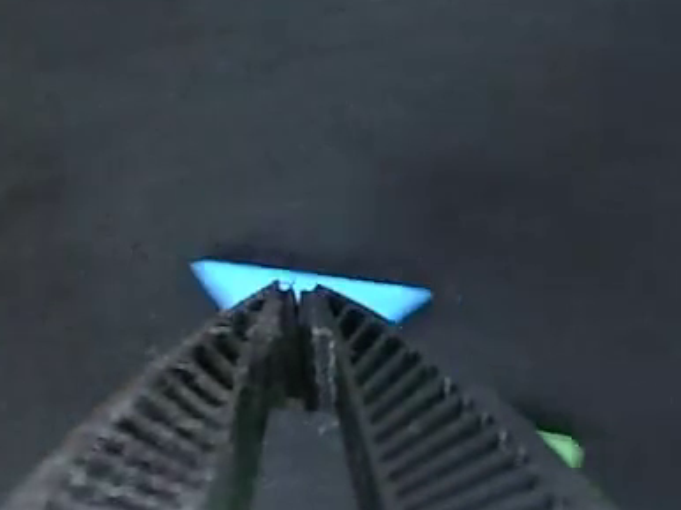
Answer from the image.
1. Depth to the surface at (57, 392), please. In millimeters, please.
173mm
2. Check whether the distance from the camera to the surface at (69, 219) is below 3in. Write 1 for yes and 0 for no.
0
